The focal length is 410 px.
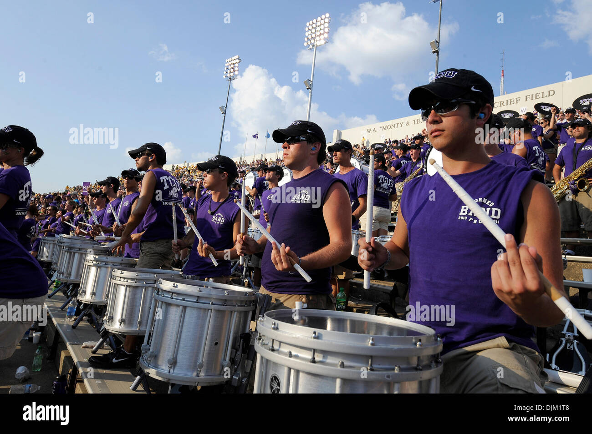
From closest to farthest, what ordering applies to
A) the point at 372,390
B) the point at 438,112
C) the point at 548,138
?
the point at 372,390, the point at 438,112, the point at 548,138

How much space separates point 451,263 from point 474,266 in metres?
0.10

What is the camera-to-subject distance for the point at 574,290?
5.39 m

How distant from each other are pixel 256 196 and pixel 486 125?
9.34 m

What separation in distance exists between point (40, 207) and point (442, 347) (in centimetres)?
2979

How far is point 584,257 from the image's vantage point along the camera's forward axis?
5.94 metres

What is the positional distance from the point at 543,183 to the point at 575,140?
8444mm

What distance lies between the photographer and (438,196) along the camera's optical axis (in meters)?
2.05

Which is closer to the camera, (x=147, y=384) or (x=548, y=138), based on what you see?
(x=147, y=384)

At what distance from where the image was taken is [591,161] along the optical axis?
793 centimetres

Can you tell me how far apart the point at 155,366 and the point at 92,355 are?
2.42 meters

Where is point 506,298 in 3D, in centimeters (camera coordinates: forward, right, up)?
(138, 71, -27)

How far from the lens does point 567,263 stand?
5844 mm

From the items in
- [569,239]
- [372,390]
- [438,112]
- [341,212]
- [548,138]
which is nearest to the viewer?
[372,390]

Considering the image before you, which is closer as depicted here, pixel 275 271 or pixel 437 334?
pixel 437 334

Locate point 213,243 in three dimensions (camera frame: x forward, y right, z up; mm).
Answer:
(4785, -961, -305)

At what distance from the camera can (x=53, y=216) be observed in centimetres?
1541

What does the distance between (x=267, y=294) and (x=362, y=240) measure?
1.43 m

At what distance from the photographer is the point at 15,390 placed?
435 centimetres

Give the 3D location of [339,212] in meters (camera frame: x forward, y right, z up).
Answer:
(3.05, 0.32, 0.04)

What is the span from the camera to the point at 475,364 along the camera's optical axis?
1.69 m

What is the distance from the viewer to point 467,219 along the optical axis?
6.07 feet

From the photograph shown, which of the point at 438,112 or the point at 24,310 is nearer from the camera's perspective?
the point at 438,112
